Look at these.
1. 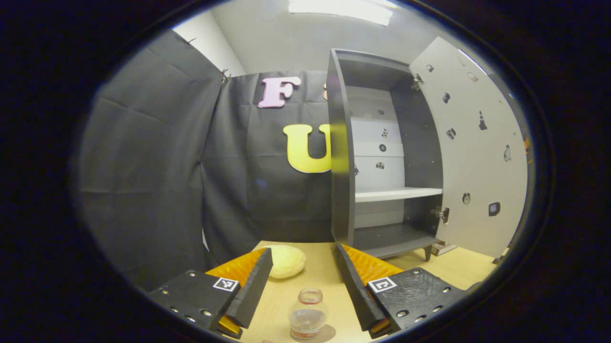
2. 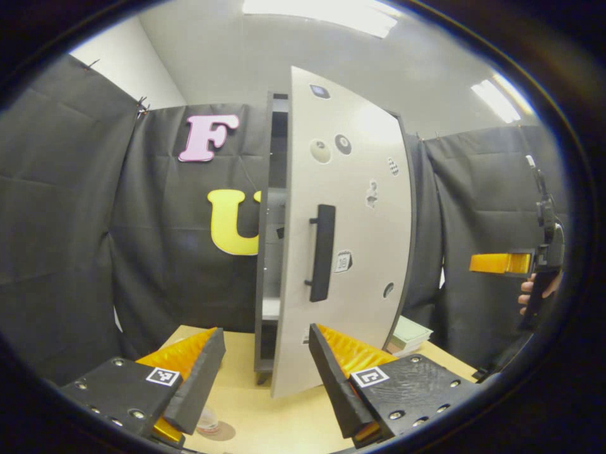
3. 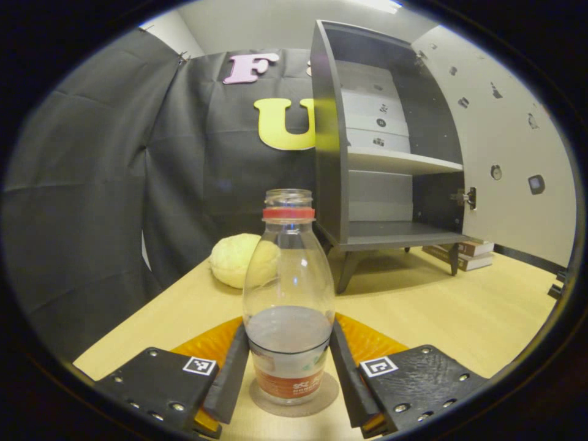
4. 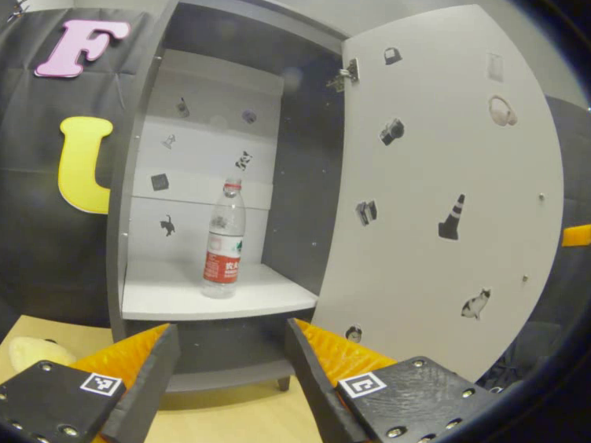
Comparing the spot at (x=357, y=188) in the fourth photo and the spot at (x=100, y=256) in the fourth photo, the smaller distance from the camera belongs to the spot at (x=357, y=188) in the fourth photo.
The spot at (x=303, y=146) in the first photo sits 81.6 centimeters from the camera.
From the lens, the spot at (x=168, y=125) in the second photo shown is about 76.6 centimeters away.
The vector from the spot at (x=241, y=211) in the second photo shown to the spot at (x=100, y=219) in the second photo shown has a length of 67.6 centimeters.
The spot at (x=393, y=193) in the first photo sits 40.4 centimeters from the camera.
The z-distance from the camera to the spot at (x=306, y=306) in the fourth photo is 45.4 centimeters.
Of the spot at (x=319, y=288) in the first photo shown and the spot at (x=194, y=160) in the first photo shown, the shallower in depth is the spot at (x=319, y=288) in the first photo shown.
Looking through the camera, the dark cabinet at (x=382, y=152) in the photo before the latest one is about 34.9 centimeters away.
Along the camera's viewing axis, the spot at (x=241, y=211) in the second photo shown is 85.2 centimeters out.
